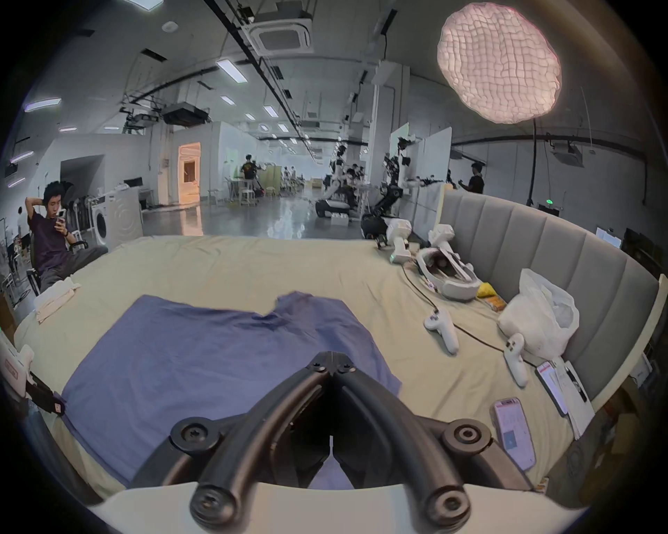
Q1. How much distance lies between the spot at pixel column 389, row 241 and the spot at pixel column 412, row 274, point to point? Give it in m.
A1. Best guess: 0.239 m.

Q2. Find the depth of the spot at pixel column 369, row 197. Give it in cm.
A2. The camera is 428.5 cm from the spot at pixel column 369, row 197.

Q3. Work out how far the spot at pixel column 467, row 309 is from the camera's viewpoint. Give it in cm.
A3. About 51.7 cm.

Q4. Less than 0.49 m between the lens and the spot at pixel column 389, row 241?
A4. No.

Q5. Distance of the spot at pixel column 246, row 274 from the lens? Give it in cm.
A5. The depth is 60.4 cm.

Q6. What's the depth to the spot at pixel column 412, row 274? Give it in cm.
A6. Close to 71.4 cm.

